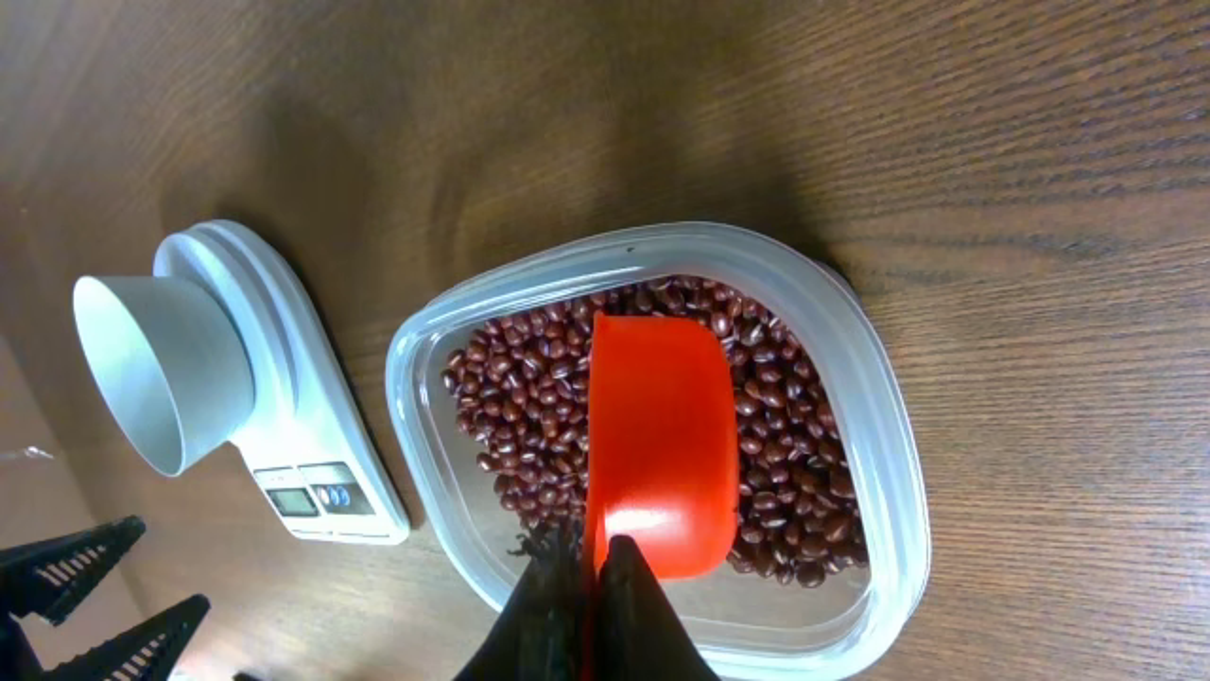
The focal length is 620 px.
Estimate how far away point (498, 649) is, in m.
0.060
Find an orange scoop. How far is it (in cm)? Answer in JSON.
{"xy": [662, 403], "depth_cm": 10.8}
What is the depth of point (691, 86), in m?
0.196
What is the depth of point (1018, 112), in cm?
15.1
